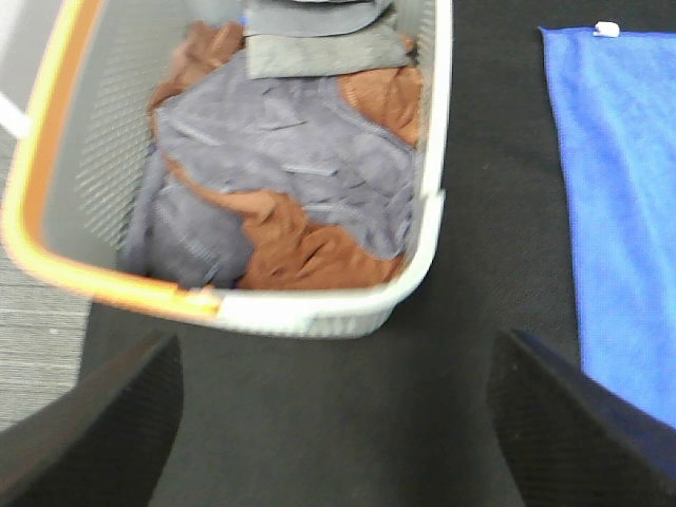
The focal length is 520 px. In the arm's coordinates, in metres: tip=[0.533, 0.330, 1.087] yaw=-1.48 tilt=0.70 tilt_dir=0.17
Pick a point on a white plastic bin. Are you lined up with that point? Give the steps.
White plastic bin: at (78, 166)
Going straight down, the gripper lands at: (353, 402)
Gap right in the image ≈ -0.196 m
Gap up in the image ≈ 0.158 m
Image right, in the arm's axes = (cos(yaw), sin(yaw)) = (cos(-1.48), sin(-1.48)) = (0.091, -0.996)
Image up, in the arm's axes = (-sin(yaw), cos(yaw)) = (0.996, 0.091)
Move = gap right × image right + gap up × image up = -0.196 × (0.091, -0.996) + 0.158 × (0.996, 0.091) = (0.140, 0.210) m
Target = tip + move = (0.533, 0.330) + (0.140, 0.210) = (0.673, 0.540) m
Distance to move = √(0.140² + 0.210²) = 0.252 m
Lined up (within 0.02 m)? 0.252 ≥ 0.02, so no
